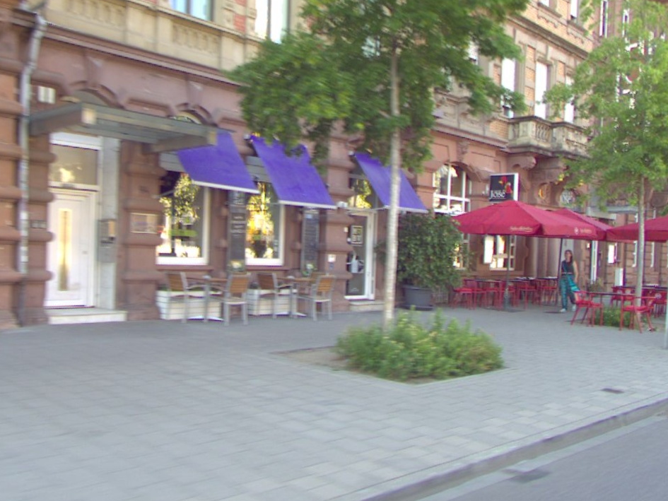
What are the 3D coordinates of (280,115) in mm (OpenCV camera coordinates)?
(-781, -1887, 10244)

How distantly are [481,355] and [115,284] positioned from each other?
6281 mm

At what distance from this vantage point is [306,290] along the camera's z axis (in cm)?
1452

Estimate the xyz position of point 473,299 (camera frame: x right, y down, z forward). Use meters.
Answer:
(3.82, 1.32, 20.63)

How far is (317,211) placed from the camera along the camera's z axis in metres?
15.5

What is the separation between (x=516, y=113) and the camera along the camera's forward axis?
71.4 ft

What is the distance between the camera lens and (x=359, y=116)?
31.2 ft

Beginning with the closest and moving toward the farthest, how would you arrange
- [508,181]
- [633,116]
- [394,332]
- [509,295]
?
[394,332]
[633,116]
[508,181]
[509,295]

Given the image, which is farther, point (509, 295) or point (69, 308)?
point (509, 295)

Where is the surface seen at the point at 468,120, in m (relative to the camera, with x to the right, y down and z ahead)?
(3.52, -3.37, 19.95)

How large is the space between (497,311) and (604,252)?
1401 cm

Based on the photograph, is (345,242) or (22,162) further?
(345,242)

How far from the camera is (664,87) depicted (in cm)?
1671

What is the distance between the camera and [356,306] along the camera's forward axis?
16.2m

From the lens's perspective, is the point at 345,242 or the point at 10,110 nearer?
the point at 10,110

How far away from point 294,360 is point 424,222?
9.90 meters

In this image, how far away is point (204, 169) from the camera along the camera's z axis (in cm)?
1220

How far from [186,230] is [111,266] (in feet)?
5.82

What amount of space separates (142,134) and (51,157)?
62.8 inches

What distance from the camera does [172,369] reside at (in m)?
7.41

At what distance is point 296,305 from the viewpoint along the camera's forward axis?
590 inches

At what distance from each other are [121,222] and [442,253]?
844 centimetres

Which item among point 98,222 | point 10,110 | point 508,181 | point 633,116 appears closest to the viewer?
point 10,110
